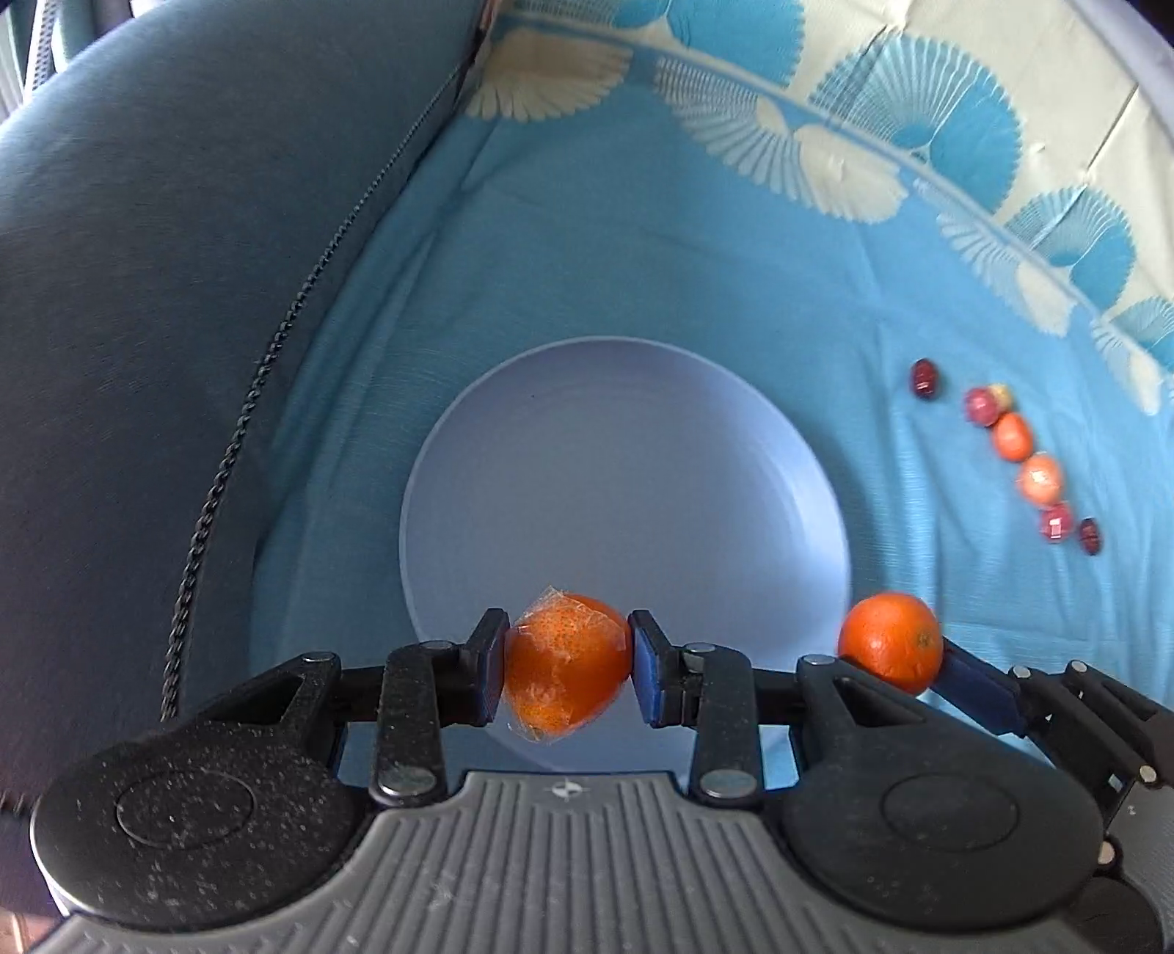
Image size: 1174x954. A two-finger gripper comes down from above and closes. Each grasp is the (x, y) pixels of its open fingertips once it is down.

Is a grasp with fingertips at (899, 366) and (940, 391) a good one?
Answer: Yes

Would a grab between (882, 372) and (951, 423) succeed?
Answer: No

